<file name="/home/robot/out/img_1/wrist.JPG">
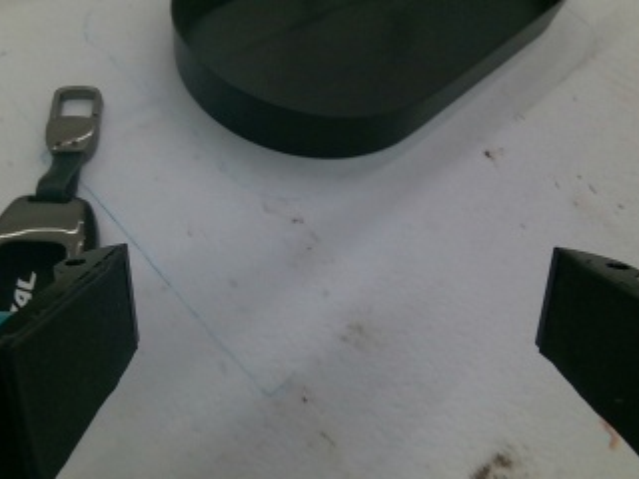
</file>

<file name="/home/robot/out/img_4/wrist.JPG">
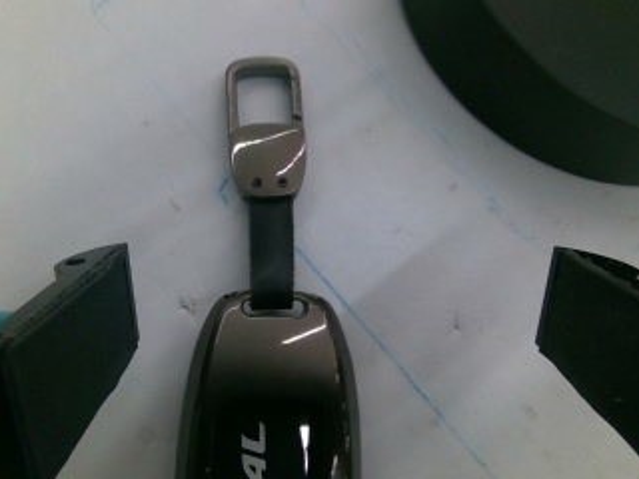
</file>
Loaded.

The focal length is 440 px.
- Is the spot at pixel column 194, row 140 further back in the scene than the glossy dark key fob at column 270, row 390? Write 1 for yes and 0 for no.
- 1
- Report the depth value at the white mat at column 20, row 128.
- Close to 11.7 cm.
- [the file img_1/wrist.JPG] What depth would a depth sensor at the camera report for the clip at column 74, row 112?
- Around 20.1 cm.
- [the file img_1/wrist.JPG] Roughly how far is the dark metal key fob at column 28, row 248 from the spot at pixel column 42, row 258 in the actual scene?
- About 0.6 cm apart.
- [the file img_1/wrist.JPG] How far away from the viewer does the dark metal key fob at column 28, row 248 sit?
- 15.1 cm.
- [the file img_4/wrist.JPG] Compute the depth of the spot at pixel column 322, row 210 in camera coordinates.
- Depth: 12.5 cm.
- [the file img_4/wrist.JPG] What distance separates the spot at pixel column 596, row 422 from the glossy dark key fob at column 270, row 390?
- I'd say 9.5 cm.
